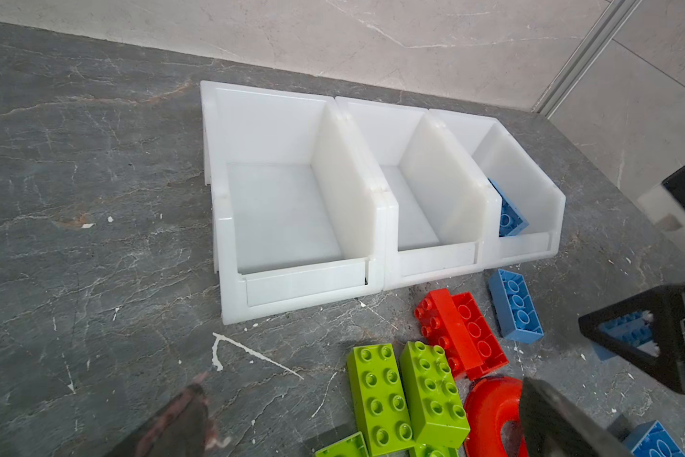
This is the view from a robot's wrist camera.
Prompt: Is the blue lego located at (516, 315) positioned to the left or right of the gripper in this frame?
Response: With the gripper as reference, the blue lego located at (516, 315) sits to the right.

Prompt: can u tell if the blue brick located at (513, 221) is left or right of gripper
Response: With respect to the fingers, the blue brick located at (513, 221) is located on the right.

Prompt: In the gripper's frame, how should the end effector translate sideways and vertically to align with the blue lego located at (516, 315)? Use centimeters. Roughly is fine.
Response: The sideways and vertical offset from the gripper's axis to the blue lego located at (516, 315) is 14 cm right and 12 cm down.

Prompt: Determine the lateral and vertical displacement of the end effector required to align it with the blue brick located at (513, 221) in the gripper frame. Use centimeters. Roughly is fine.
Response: The sideways and vertical offset from the gripper's axis to the blue brick located at (513, 221) is 17 cm right and 7 cm down.

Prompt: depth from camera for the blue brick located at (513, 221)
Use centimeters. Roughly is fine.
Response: From the viewpoint of this photo, the blue brick located at (513, 221) is 36 cm away.

